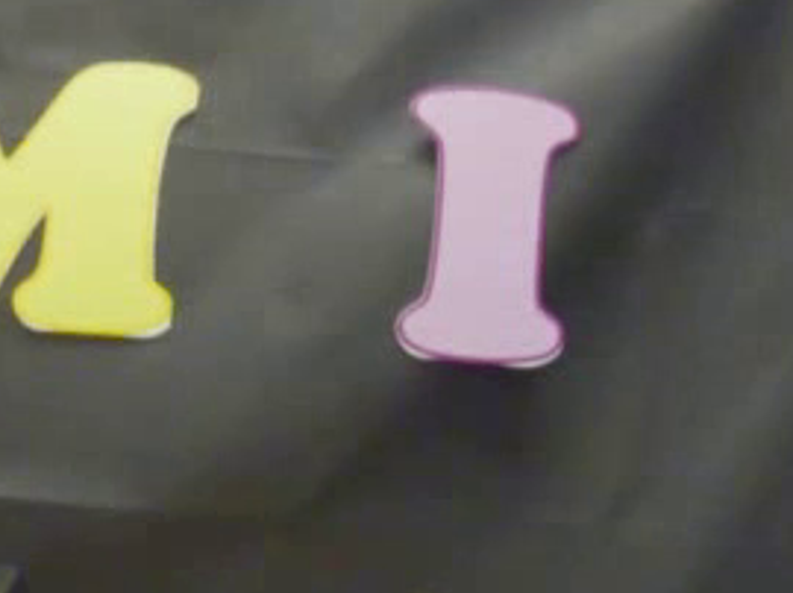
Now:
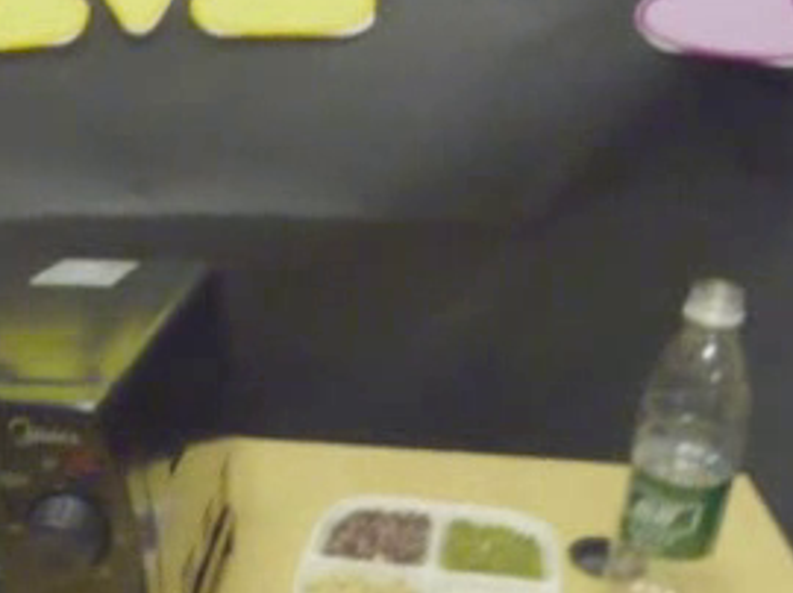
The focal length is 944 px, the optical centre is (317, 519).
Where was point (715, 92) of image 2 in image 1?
[463, 390]
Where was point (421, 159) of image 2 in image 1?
[199, 452]
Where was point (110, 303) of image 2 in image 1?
out of view
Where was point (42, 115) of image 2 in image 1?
out of view
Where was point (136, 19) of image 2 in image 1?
out of view
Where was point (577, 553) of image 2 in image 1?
out of view
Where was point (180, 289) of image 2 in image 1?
out of view
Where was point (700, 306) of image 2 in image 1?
out of view
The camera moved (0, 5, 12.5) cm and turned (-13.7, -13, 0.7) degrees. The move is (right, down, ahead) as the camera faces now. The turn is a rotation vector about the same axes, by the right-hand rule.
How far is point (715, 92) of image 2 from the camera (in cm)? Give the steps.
Match in image 1: (463, 390)
Lens distortion: too large to triangulate
Depth by eye ≈ 62.5 cm
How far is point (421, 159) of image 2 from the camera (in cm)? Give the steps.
Match in image 1: (199, 452)
Lens distortion: too large to triangulate
Depth by eye ≈ 68.8 cm
